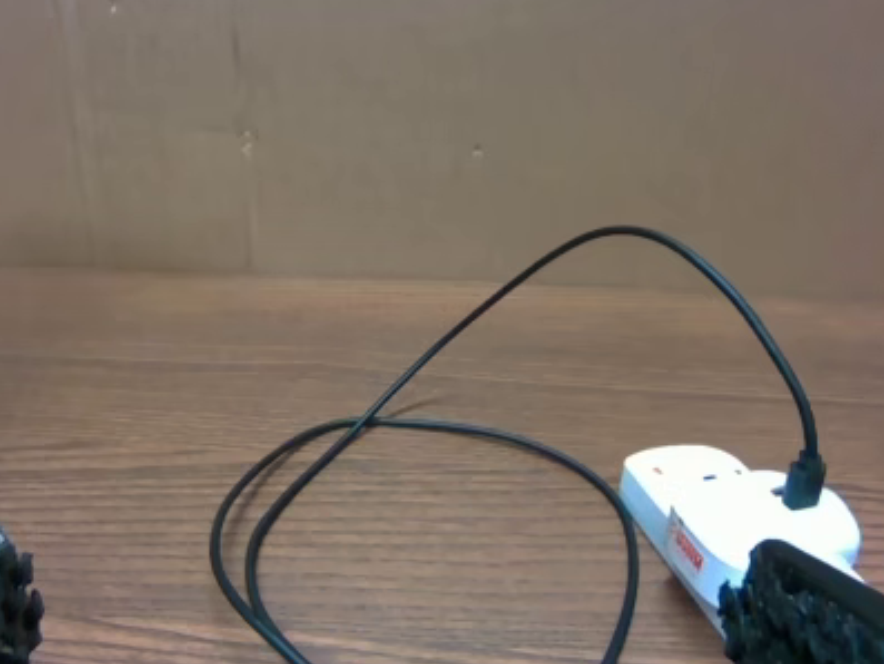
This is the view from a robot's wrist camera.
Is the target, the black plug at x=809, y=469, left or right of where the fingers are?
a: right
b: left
a

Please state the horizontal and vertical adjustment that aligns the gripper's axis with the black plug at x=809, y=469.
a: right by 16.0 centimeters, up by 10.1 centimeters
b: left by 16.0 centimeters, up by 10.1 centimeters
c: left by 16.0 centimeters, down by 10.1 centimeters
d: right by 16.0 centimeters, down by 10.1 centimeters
d

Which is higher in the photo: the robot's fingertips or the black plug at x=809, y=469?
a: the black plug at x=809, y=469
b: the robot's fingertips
a

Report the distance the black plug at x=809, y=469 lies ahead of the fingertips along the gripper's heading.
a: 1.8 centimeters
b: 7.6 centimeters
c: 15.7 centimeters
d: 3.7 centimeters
c

